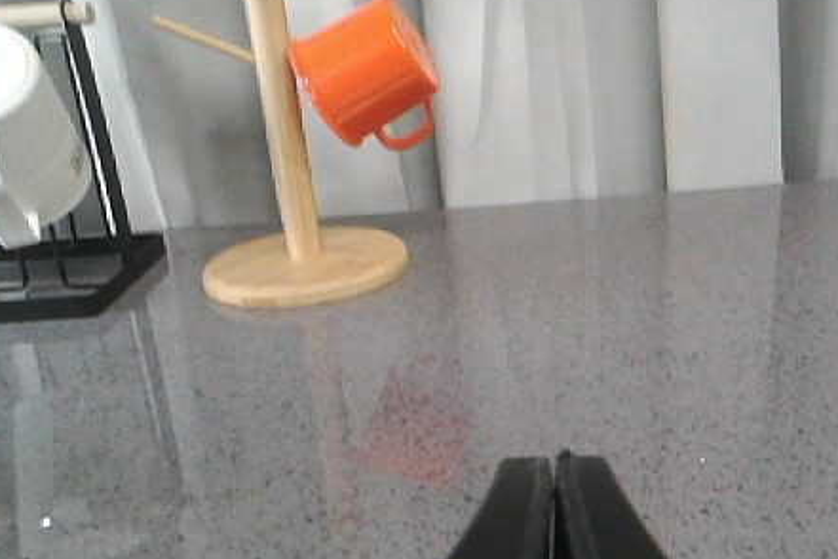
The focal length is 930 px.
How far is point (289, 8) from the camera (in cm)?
68.6
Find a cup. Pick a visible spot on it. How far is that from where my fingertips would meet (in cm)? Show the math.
Where the fingertips would meet: pixel (572, 555), depth ≈ 11.7 cm
Cup: pixel (16, 168), depth ≈ 52.4 cm
Forward = object depth − fingertip depth = 52.4 − 11.7 = 40.7 cm
Right of the fingertips ≈ -29.8 cm
Down from the fingertips ≈ -10.4 cm
Distance = √(forward² + right² + down²) = √(40.7² + (-29.8)² + (-10.4)²) = 51.5 cm
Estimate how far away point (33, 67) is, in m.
0.52
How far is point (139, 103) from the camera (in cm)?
71.3
